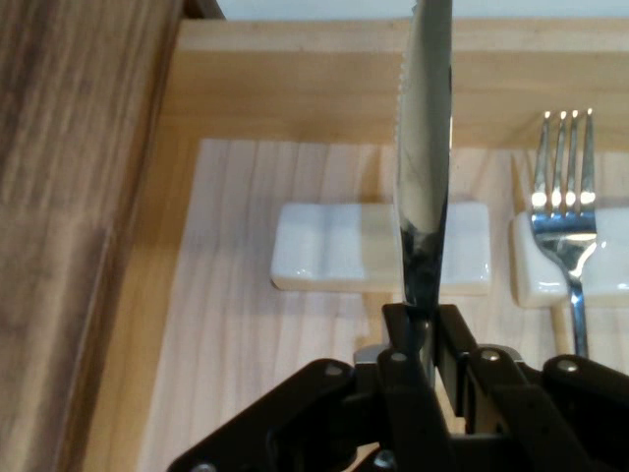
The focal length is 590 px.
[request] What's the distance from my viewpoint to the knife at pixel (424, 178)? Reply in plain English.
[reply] The depth of the knife at pixel (424, 178) is 16.3 cm.
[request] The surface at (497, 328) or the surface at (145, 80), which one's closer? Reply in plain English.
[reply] Looking at the surface at (145, 80) and the surface at (497, 328), what sits nearer the lens is the surface at (145, 80).
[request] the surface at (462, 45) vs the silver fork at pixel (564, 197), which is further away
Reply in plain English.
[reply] Looking at the surface at (462, 45) and the silver fork at pixel (564, 197), the one further back is the silver fork at pixel (564, 197).
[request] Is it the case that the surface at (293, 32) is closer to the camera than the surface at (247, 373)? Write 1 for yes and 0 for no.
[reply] 1
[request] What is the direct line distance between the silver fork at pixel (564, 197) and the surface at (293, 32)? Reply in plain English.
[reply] Measured point to point, the silver fork at pixel (564, 197) and the surface at (293, 32) are 14.8 cm apart.
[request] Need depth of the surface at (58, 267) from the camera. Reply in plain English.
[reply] The surface at (58, 267) has a depth from the camera of 21.7 cm.
